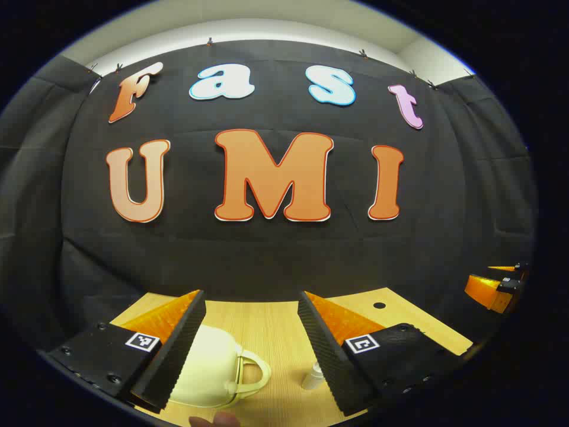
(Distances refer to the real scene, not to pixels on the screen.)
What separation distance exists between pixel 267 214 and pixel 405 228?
0.528 metres

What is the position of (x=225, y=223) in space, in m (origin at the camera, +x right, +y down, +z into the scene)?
(-0.178, 0.036, 0.555)

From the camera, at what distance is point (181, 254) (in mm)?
553

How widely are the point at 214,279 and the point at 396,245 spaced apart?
68.3cm

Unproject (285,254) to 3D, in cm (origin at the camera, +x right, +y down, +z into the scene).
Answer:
(0.5, 14.9, 60.3)

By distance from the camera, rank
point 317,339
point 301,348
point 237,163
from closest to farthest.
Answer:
point 317,339, point 301,348, point 237,163

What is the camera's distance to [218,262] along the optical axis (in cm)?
57.5

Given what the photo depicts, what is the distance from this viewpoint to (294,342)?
1.337ft

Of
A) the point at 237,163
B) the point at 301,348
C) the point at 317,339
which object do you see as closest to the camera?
the point at 317,339

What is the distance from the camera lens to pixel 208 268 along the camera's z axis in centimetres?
57.4

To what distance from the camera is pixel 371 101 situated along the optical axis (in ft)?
1.727

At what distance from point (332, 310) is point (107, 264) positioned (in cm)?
80.8

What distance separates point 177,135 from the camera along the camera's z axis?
48.0 cm

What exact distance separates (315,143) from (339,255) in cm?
41.9

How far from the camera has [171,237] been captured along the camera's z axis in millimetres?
541

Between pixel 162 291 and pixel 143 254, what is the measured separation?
18.5 centimetres

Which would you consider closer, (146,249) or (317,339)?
(317,339)

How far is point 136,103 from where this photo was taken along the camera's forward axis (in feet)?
1.403

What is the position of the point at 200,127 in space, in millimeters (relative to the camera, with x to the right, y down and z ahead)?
(-246, -307, 488)

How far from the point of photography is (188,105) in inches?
18.38

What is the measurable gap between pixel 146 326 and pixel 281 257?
1.800 ft

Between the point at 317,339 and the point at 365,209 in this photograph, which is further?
the point at 365,209

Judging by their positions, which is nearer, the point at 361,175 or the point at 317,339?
the point at 317,339
